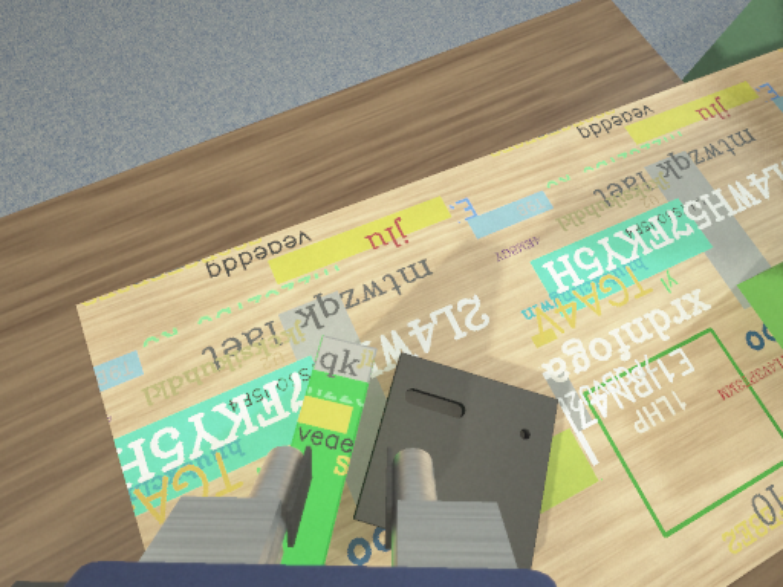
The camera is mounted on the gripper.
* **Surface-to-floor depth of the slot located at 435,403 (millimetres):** 7
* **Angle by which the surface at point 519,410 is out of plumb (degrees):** 90
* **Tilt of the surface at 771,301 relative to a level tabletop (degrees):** 90
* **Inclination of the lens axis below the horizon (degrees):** 70
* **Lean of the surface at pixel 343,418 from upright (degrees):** 90
